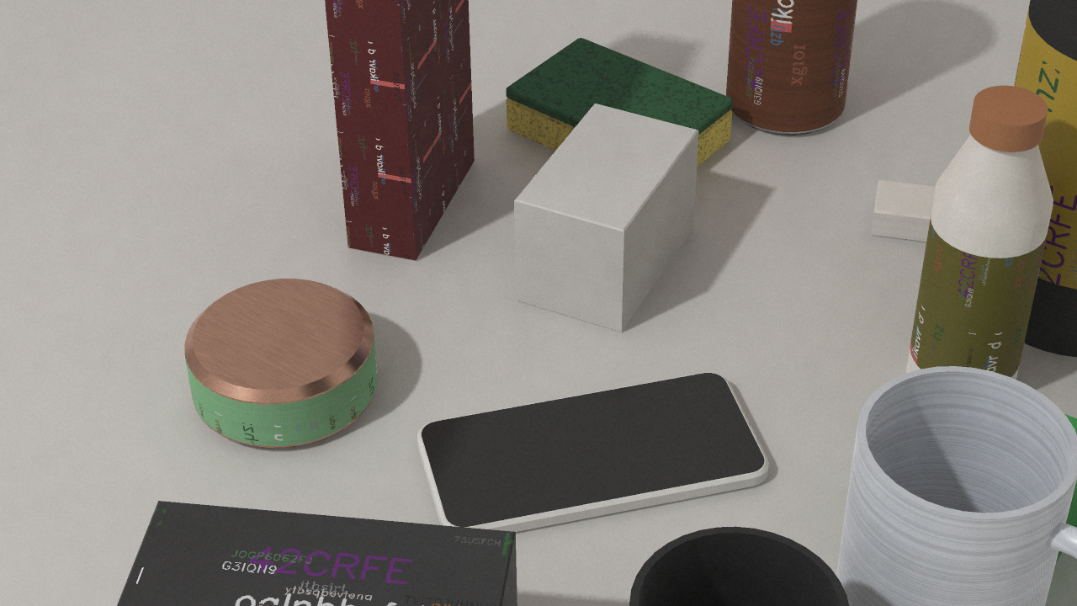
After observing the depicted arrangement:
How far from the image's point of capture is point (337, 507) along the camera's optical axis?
79.1 centimetres

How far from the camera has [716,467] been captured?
796 mm

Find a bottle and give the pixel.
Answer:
(985, 240)

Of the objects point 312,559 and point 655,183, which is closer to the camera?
point 312,559

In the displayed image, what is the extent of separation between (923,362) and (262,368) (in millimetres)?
296

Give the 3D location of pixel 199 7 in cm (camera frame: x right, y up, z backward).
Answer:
(-20.5, 17.9, -111.4)

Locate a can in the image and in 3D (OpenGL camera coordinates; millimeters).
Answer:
(281,363), at (-113, -27, -810)

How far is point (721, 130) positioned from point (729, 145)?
0.016 metres

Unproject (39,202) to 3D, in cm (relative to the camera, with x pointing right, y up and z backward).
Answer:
(-26.1, 5.3, -96.3)

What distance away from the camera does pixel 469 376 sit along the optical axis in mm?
855

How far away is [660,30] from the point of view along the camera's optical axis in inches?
42.90

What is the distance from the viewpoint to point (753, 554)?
2.139 feet

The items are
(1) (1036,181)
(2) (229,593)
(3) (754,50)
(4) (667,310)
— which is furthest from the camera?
(3) (754,50)

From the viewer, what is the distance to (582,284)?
87.0 centimetres

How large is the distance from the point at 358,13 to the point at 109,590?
0.279m

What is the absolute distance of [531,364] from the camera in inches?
33.90

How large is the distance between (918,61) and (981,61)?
3.6cm

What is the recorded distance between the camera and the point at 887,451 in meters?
0.703

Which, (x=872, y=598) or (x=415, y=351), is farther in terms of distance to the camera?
(x=415, y=351)
